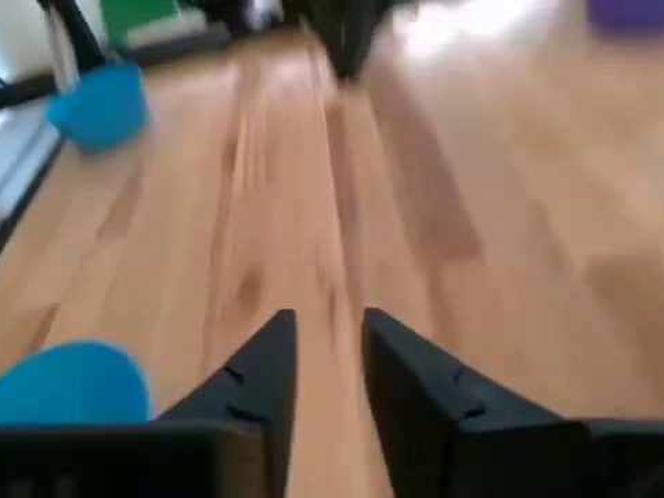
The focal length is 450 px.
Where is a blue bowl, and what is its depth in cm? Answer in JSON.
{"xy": [103, 123], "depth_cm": 48.8}
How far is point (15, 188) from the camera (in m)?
0.492
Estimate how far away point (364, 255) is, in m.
0.297
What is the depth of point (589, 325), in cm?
22.6
